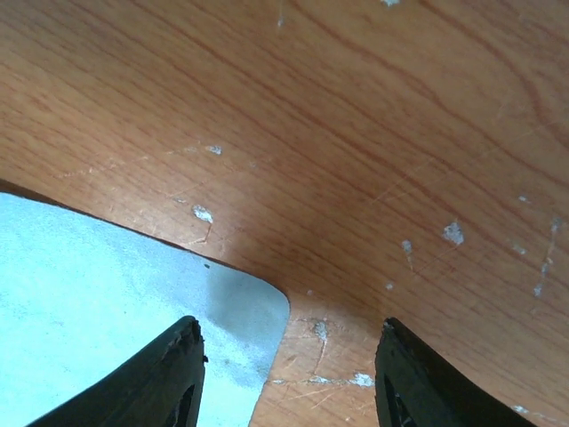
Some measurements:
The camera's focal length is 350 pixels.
Q1. Quick one: depth of point <180, 363>?
A1. Approximately 7.7 cm.

Q2. Q: distance between point <348, 61> and point <357, 159>?
A2. The distance is about 2.4 cm.

Q3. Give the 3D distance separating point <268, 187> and point <180, 363>.
A3. approx 4.7 cm

Q4. does point <354, 264> exceed 6 cm in distance from the camera
A4. Yes.

Q5. Give the depth of point <348, 61> relative to the camera.
A5. Estimated at 8.3 cm.

Q6. In three-dimensional space, how far apart are point <246, 269> and point <347, 264>?
A6. About 2.9 cm, straight-line.

